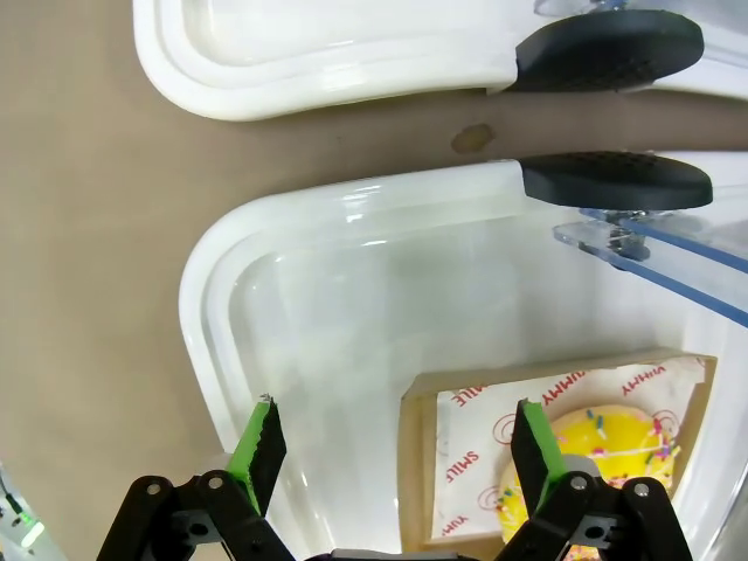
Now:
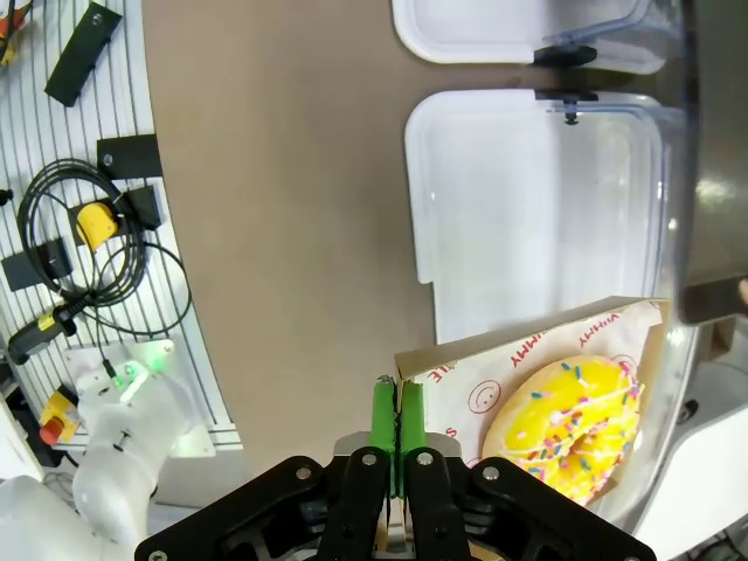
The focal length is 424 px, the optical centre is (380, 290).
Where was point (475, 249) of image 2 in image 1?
[394, 503]
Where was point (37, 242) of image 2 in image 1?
out of view
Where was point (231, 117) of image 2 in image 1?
out of view
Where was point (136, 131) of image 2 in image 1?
out of view
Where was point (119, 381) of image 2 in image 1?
[26, 518]
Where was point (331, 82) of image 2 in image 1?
[70, 196]
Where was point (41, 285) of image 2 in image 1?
out of view
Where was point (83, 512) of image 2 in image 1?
out of view
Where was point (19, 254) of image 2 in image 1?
out of view
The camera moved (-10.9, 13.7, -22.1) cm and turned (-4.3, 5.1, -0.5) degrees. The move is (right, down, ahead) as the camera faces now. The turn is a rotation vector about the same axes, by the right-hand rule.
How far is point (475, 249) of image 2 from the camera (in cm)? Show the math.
Same point in image 1: (394, 503)
Lens distortion: too large to triangulate
Depth ≈ 42.9 cm
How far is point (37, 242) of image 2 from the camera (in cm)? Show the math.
Same point in image 1: out of view, so can't triangulate
Depth ≈ 51.0 cm
